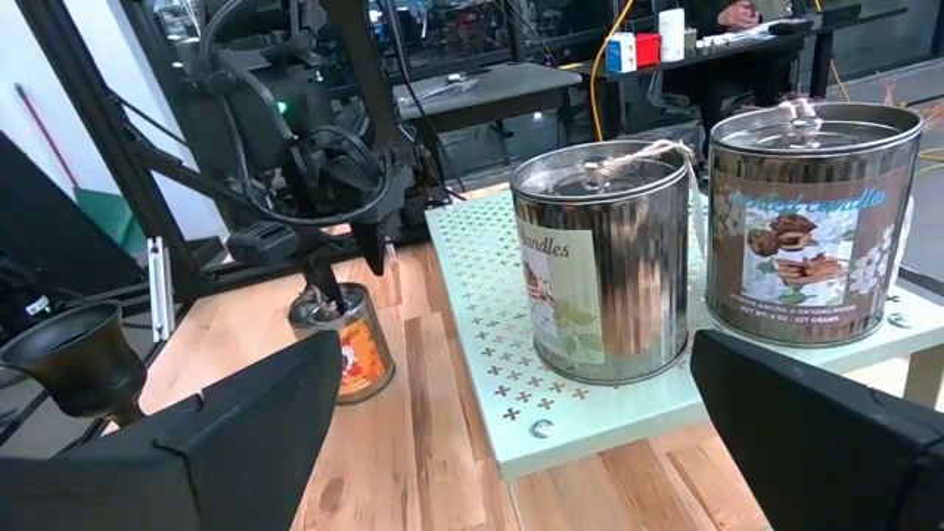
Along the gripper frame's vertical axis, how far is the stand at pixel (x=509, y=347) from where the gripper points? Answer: down by 7.3 centimeters
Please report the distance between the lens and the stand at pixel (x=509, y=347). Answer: 25.5 centimeters
